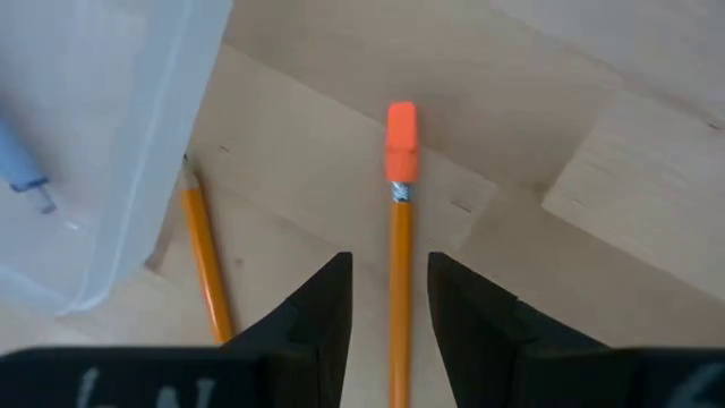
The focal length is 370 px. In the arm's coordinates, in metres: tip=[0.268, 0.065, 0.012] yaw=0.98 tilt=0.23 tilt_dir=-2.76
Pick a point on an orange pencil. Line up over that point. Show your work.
Orange pencil: pixel (402, 228)
Spot straight below the gripper: (402, 244)
Error right in the picture ~ 0.000 m
Error up in the picture ~ 0.006 m
Picture right, in the arm's axes = (cos(yaw), sin(yaw)) = (cos(0.98), sin(0.98)) = (0.557, 0.830)
Picture up, in the arm's axes = (-sin(yaw), cos(yaw)) = (-0.830, 0.557)
Move = error right * picture right + error up * picture up = 0.000 * (0.557, 0.830) + 0.006 * (-0.830, 0.557) = (-0.005, 0.003) m
Target = tip + move = (0.268, 0.065) + (-0.005, 0.003) = (0.263, 0.068) m
Length of the move = sqrt((-0.005)**2 + 0.003**2) = 0.006 m
Lined up to begin with (within 0.02 m)? 0.006 < 0.02, so yes
